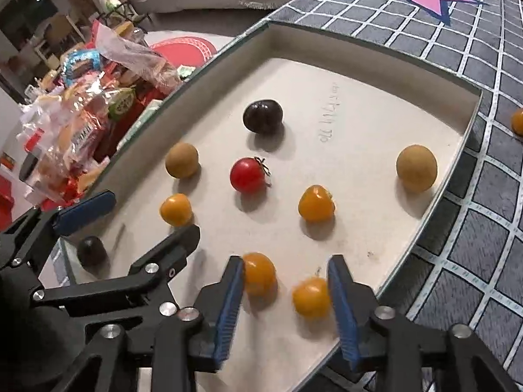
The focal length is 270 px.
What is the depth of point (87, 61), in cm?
56.5
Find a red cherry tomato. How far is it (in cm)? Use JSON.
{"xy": [246, 177], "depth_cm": 16.3}
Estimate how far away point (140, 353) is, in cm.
6.2
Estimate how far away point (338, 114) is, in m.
0.190
